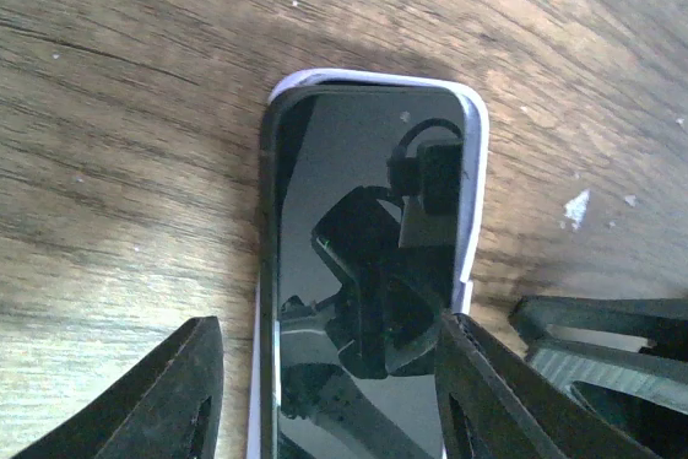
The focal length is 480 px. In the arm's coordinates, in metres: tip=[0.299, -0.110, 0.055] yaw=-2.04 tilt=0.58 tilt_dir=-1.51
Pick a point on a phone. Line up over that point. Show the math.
Phone: pixel (374, 157)
Spot straight below the gripper: (244, 269)
Offset right in the image ≈ 0.039 m
Offset up in the image ≈ 0.030 m
Image right, in the arm's axes = (cos(yaw), sin(yaw)) = (cos(-2.04), sin(-2.04)) = (-0.452, -0.892)
Image up, in the arm's axes = (-sin(yaw), cos(yaw)) = (0.892, -0.452)
Move = offset right × image right + offset up × image up = 0.039 × (-0.452, -0.892) + 0.030 × (0.892, -0.452) = (0.009, -0.048) m
Goal = tip + move = (0.299, -0.110) + (0.009, -0.048) = (0.308, -0.158) m
Length of the move = √(0.009² + (-0.048)²) = 0.049 m
Lined up to begin with (within 0.02 m)? 0.049 ≥ 0.02, so no
